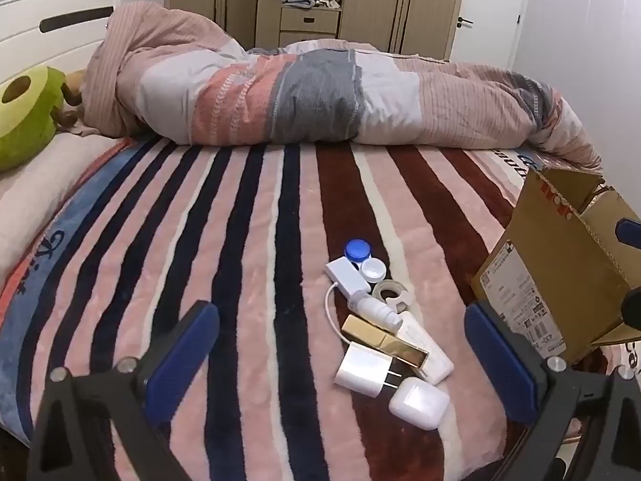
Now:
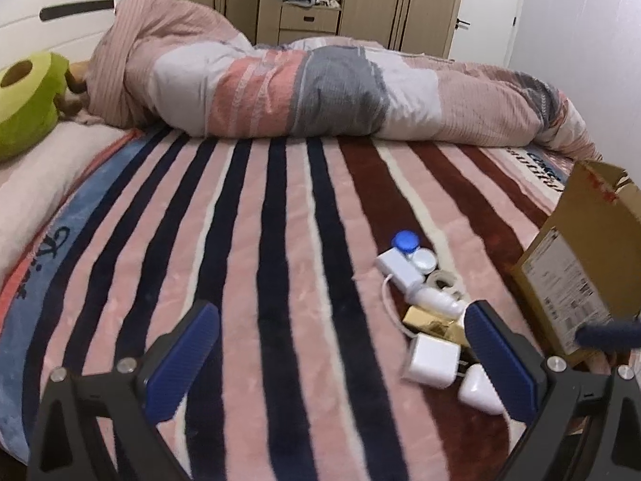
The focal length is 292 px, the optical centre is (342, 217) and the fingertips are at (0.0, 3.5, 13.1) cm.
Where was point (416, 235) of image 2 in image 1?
[368, 245]
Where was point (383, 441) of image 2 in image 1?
[305, 441]
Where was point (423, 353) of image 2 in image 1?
[352, 362]
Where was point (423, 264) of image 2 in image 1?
[372, 274]
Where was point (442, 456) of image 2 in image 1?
[365, 462]
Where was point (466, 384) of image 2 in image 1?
[398, 396]
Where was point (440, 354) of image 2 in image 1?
[370, 364]
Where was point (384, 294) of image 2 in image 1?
[327, 302]
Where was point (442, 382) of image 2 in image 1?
[371, 391]
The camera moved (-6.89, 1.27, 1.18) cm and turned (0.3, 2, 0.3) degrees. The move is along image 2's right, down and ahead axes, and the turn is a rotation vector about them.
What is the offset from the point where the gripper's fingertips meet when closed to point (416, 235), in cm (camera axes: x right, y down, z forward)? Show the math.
Match in image 1: (368, 245)
Lens distortion: small
Corrected for the turn = (368, 245) rotated by (-0.3, -2, -0.3) degrees = (358, 246)
Shift in x = 358 - 416 = -58 px
Pixels from centre = 358 - 342 = 16 px
Depth = (focal length × move right - pixels from centre × move ahead) / shift = (292 × (-6.89) - 16 × 1.18) / (-58) = (-2011.88 - 18.88) / (-58) = -2030.76 / (-58) = 35.0 cm
Right of the camera ≈ 9.1 cm
Down from the camera ≈ 2.2 cm
From the fingertips = (right, down, depth) - fingertips = (9.1, 2.2, 35.0) - (0.0, 3.5, 13.1) = (9.1, -1.3, 21.9) cm
Would the fingertips close on that exact spot? no
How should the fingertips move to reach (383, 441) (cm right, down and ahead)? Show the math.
Match in image 1: (305, 441)
Lens distortion: too large to triangulate
Estimated depth ≈ 18.0 cm
Right of the camera ≈ 3.3 cm
Down from the camera ≈ 17.8 cm
From the fingertips = (right, down, depth) - fingertips = (3.3, 17.8, 18.0) - (0.0, 3.5, 13.1) = (3.3, 14.3, 4.9) cm
Would the fingertips close on that exact spot? no
